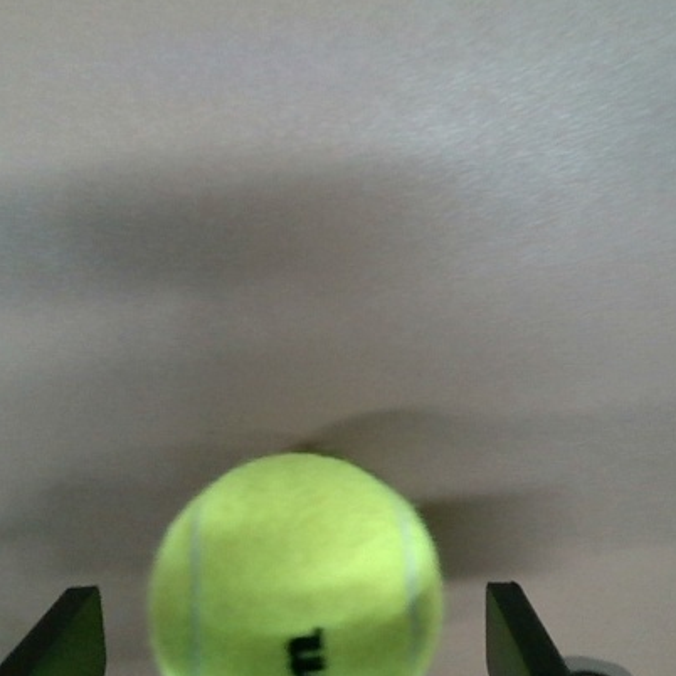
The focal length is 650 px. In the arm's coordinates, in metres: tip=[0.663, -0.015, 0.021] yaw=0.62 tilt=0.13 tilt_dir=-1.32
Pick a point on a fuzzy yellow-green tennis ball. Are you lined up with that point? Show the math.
Fuzzy yellow-green tennis ball: at (298, 597)
Where the gripper would land: (295, 599)
Offset right in the picture ≈ 0.004 m
Offset up in the picture ≈ 0.022 m
Picture right, in the arm's axes = (cos(yaw), sin(yaw)) = (cos(0.62), sin(0.62)) = (0.814, 0.581)
Picture up, in the arm's axes = (-sin(yaw), cos(yaw)) = (-0.581, 0.814)
Move = offset right × picture right + offset up × picture up = 0.004 × (0.814, 0.581) + 0.022 × (-0.581, 0.814) = (-0.010, 0.020) m
Target = tip + move = (0.663, -0.015) + (-0.010, 0.020) = (0.653, 0.005) m
Distance to move = √((-0.010)² + 0.020²) = 0.022 m
Lined up (within 0.02 m)? 0.022 ≥ 0.02, so no
